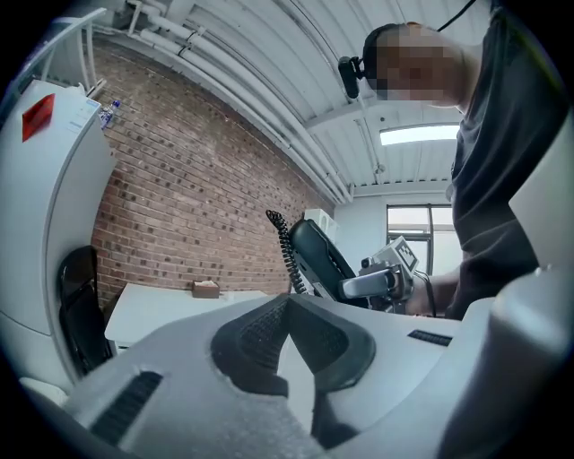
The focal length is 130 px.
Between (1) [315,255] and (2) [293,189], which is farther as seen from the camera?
(2) [293,189]

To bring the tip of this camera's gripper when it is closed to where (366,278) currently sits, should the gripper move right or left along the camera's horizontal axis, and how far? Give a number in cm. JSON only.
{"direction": "right", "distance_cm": 10.4}

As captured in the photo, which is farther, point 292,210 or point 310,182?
point 310,182

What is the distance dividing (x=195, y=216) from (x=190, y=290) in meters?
0.614

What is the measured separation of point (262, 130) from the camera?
1.475 metres

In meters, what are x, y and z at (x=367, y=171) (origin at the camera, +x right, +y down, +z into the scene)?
(1.588, -1.094, 2.320)

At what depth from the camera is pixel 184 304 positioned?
69.0cm

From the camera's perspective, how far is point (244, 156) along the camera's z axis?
1.314 m

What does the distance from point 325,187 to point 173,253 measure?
8.034 ft

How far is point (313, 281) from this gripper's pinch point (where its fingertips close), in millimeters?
89

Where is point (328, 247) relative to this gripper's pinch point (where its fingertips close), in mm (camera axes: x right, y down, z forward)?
(51, -24, 74)

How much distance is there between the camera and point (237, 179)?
49.82 inches

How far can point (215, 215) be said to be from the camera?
3.650 feet

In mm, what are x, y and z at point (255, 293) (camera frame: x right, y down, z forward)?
(-326, 697, 1317)

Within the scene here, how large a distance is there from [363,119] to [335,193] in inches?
54.87

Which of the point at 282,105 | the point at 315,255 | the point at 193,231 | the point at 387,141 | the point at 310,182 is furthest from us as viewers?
the point at 310,182

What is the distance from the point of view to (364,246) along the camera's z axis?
247.7 cm

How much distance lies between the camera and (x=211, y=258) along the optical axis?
1.078 metres

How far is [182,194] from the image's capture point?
2.935ft

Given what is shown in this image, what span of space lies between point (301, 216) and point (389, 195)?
6.894 ft

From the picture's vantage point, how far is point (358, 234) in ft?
8.603

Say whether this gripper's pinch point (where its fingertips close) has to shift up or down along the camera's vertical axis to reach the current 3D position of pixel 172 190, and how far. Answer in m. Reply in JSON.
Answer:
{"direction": "up", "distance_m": 0.334}

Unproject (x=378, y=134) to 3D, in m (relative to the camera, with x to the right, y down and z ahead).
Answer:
(1.293, -1.319, 1.470)

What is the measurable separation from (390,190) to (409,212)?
0.645m

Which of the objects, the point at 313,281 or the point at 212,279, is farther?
the point at 212,279

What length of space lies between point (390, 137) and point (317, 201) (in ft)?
5.194

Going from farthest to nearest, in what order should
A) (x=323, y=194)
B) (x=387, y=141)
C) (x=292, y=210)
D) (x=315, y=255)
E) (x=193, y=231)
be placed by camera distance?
(x=323, y=194), (x=292, y=210), (x=387, y=141), (x=193, y=231), (x=315, y=255)
